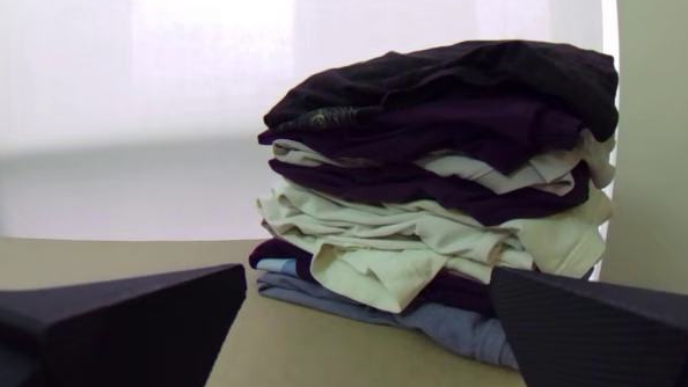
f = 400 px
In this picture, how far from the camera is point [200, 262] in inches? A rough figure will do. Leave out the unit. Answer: 19
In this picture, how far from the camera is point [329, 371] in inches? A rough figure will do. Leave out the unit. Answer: 11
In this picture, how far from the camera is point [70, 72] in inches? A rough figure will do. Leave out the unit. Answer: 22
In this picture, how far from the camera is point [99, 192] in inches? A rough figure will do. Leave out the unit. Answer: 24
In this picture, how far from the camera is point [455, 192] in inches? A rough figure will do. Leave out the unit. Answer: 12
